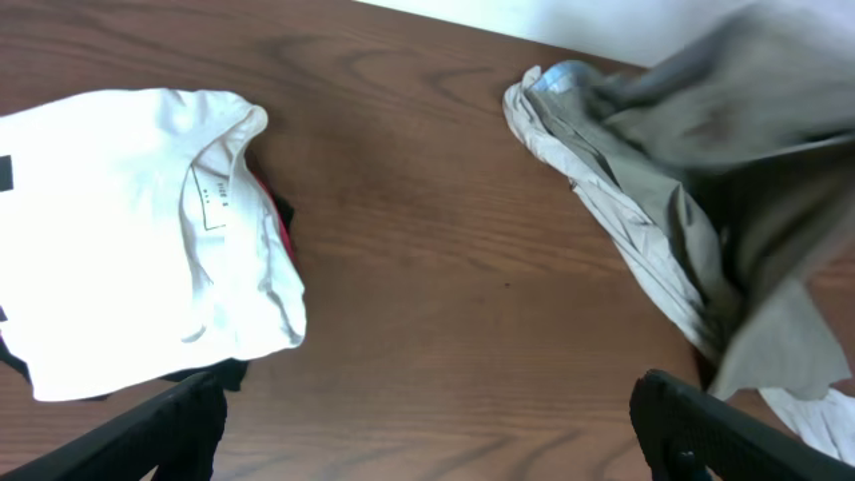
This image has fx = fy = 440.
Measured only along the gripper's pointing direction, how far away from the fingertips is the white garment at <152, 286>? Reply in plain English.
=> Measured along the approach axis, the fingertips are short of the white garment at <152, 286> by 17.1 cm.
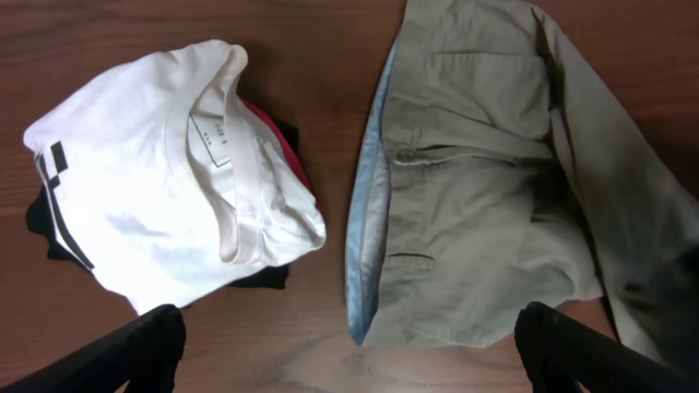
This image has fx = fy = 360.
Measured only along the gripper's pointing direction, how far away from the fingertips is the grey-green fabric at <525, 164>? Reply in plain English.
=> Measured along the approach axis, the fingertips are short of the grey-green fabric at <525, 164> by 31.6 cm.
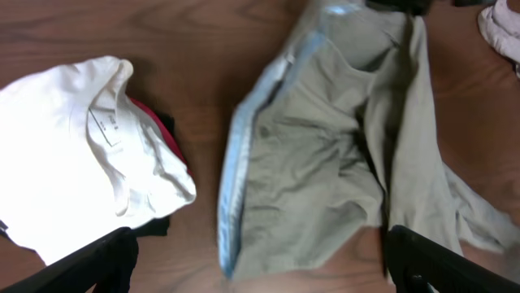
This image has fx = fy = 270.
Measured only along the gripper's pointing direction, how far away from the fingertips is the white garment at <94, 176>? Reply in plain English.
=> Measured along the approach axis, the fingertips are short of the white garment at <94, 176> by 16.4 cm.
